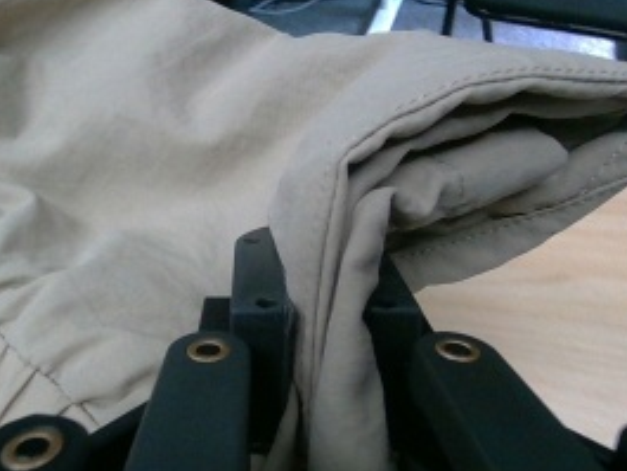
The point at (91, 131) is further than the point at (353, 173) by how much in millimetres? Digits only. 55
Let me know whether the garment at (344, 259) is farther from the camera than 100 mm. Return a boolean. false
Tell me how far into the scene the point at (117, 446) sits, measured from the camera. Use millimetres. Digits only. 61
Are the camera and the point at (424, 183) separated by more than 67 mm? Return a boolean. true
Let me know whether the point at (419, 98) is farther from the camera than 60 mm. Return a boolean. true
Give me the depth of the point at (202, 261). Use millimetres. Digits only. 125
